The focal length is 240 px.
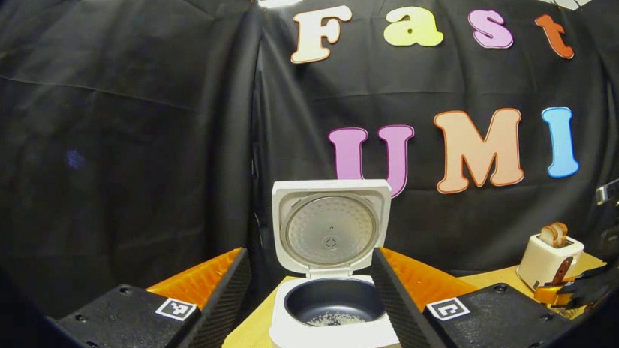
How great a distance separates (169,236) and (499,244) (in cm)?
104.6

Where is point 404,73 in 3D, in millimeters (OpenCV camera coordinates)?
(334, -388, 715)

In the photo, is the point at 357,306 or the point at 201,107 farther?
the point at 201,107

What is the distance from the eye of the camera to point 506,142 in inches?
23.20

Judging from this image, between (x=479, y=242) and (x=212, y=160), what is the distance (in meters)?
0.97

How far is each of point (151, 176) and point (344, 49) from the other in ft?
2.71

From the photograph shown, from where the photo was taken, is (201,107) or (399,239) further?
(399,239)

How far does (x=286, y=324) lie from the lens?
0.34 m

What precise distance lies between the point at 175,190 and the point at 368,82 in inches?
29.04

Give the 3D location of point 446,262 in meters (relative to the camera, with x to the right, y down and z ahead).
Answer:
(0.489, 0.385, 0.717)

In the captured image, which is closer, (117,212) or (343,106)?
(117,212)

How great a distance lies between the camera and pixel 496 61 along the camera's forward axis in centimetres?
55.7

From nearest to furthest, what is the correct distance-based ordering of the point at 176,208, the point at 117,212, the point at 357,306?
1. the point at 117,212
2. the point at 357,306
3. the point at 176,208

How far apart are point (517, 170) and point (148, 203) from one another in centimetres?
108.0

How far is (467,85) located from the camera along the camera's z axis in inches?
24.47

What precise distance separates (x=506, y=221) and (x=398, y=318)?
33.37 inches

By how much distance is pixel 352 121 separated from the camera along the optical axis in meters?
0.82

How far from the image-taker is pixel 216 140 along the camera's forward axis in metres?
0.74

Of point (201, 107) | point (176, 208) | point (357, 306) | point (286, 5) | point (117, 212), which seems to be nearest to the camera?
point (117, 212)

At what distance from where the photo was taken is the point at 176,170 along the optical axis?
1.832 ft

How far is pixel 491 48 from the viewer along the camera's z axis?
0.56m

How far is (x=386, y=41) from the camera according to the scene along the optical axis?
0.73 metres

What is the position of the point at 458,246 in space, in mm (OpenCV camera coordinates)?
(519, 310, 697)
